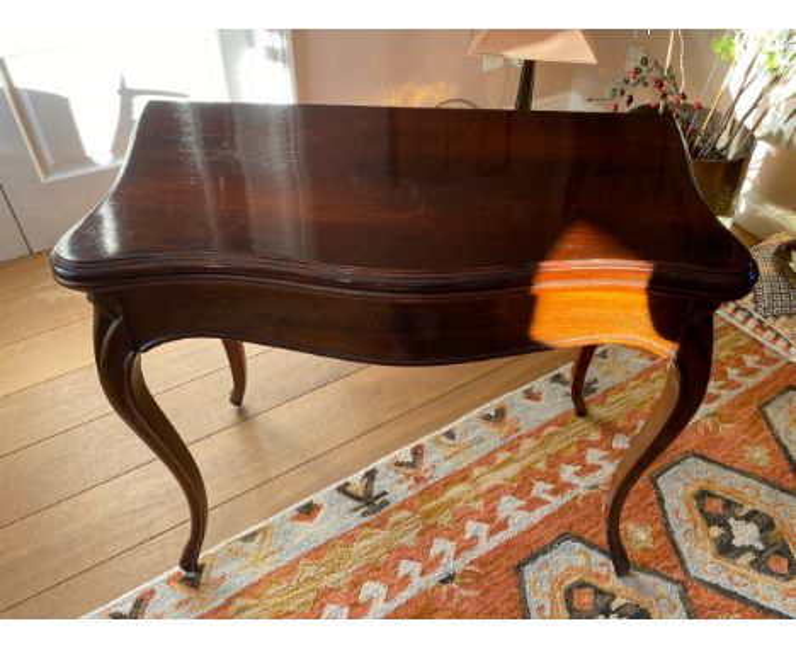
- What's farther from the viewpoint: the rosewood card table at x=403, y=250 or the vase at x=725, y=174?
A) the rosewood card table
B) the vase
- B)
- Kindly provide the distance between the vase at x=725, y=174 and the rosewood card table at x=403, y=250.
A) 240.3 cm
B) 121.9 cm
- B)
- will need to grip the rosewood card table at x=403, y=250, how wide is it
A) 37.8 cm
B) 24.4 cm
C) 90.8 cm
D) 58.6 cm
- C)
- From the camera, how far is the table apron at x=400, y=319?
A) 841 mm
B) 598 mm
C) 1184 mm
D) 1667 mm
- C)
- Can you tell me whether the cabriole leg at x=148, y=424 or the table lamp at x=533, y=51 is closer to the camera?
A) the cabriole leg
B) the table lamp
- A)
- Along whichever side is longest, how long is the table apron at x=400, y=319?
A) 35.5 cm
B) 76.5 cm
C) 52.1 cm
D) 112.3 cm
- B)
